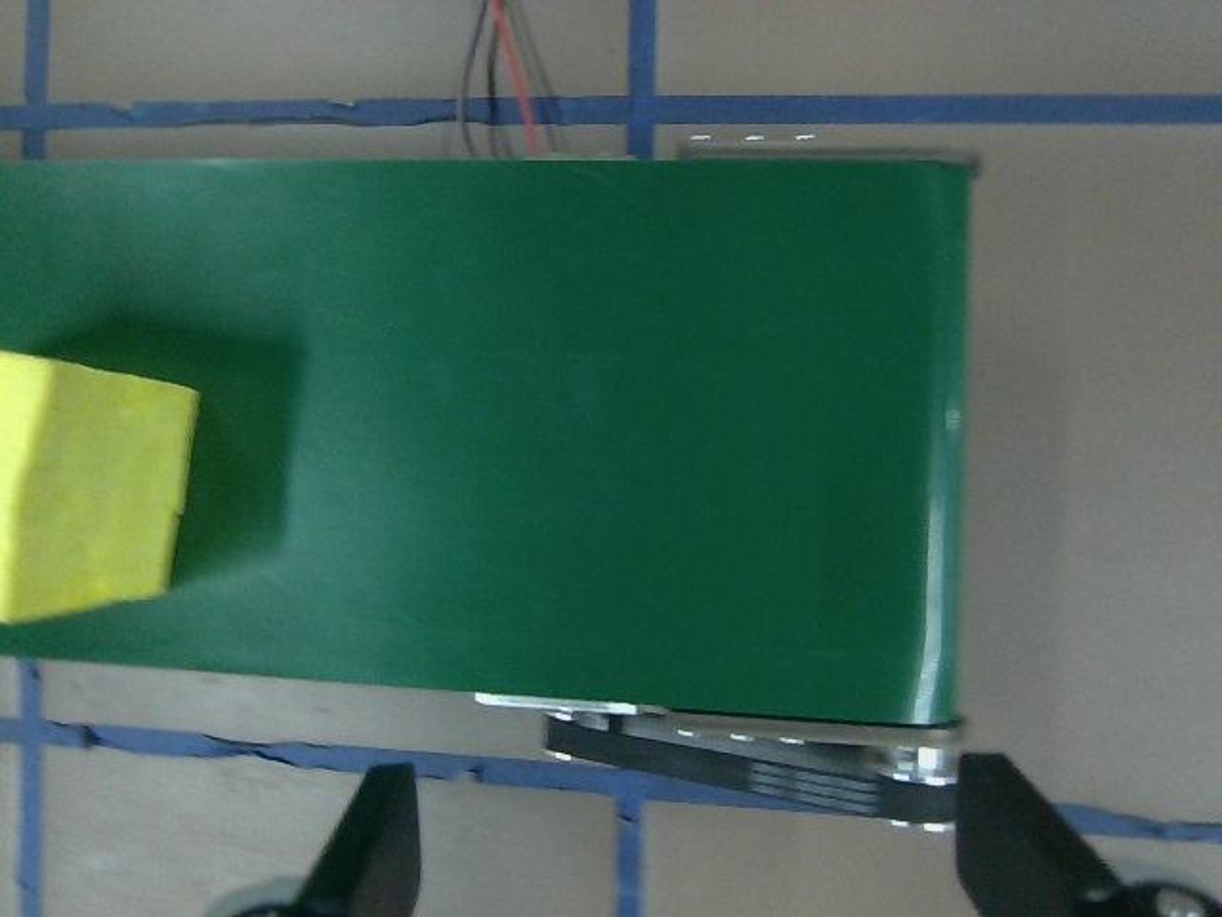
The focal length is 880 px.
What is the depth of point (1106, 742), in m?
0.297
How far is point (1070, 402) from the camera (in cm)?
29.7
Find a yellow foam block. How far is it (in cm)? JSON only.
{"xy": [96, 444], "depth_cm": 23.1}
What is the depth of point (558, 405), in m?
0.246
